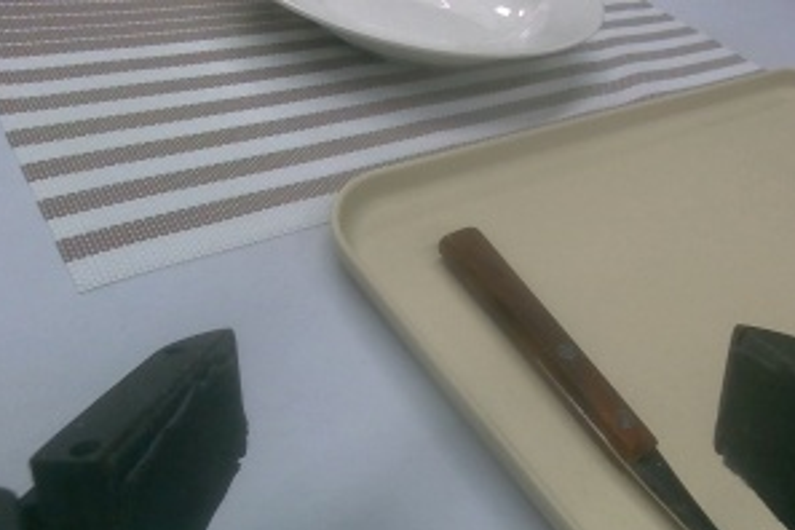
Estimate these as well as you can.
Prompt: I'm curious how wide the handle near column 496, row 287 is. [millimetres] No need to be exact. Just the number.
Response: 14

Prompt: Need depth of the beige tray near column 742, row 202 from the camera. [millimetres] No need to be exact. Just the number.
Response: 284

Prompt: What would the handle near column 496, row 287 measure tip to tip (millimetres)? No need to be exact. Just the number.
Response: 99

